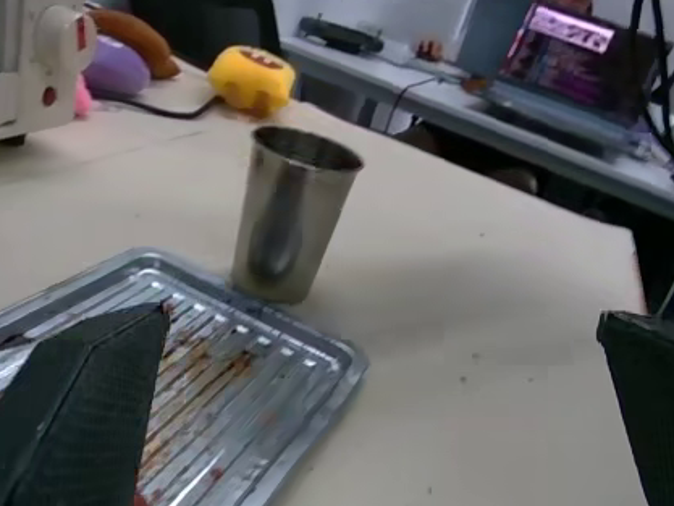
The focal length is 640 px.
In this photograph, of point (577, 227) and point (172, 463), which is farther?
point (577, 227)

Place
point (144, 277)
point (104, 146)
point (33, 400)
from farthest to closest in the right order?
point (104, 146) > point (144, 277) > point (33, 400)

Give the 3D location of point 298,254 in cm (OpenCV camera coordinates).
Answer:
(-2.2, 0.1, 35.2)

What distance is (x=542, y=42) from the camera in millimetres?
1300

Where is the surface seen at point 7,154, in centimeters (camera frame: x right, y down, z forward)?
(-22.2, -6.6, 43.2)

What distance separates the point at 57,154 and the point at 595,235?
54.0 centimetres

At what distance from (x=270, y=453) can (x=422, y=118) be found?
113.9 centimetres

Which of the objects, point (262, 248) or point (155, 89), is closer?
point (262, 248)

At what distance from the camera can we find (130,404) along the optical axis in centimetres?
8.4

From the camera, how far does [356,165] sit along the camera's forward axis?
361mm

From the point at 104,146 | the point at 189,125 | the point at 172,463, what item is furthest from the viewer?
the point at 189,125

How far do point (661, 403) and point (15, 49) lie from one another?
1.361 feet

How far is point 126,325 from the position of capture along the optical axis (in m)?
0.09

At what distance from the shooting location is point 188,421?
0.25 meters

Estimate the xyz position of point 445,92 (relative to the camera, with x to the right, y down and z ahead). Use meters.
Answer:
(0.230, -0.343, 1.397)

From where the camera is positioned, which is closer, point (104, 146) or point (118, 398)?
point (118, 398)

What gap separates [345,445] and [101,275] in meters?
0.15

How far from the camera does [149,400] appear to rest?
3.71 inches

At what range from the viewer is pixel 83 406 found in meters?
0.07

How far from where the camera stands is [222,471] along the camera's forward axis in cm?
23.1

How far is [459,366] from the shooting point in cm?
36.4

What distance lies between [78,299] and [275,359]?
9.6 centimetres

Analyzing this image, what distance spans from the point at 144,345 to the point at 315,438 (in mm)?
177
